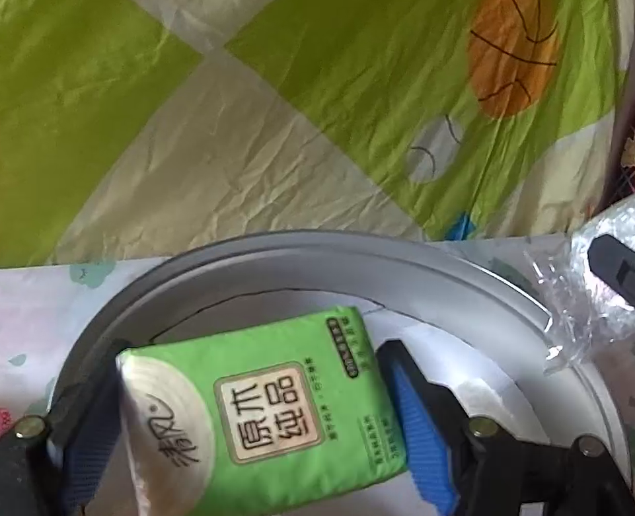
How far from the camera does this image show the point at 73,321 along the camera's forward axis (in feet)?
0.817

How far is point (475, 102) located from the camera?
0.356m

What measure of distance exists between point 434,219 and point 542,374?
0.738ft

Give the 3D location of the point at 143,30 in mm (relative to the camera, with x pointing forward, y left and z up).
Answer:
(214, 109, 149)

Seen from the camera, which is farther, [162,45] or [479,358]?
[479,358]

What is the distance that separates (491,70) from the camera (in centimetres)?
34.2

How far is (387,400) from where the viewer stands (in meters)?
0.101

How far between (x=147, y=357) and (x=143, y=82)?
8.56 inches

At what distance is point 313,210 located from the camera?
0.370 metres

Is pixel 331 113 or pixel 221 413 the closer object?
pixel 221 413

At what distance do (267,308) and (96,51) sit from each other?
0.702 ft

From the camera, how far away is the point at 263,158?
327mm

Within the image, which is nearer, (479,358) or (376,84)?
(479,358)

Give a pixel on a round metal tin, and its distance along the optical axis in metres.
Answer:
(592, 372), 0.190 metres

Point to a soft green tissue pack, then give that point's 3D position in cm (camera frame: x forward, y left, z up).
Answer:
(262, 432), at (9.0, 1.2, -4.2)

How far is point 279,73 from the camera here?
286 millimetres

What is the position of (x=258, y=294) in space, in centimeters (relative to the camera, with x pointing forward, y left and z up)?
(28.4, 4.2, -2.6)

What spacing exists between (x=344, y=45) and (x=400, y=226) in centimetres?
19.0

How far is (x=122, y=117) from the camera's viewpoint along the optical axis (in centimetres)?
25.1
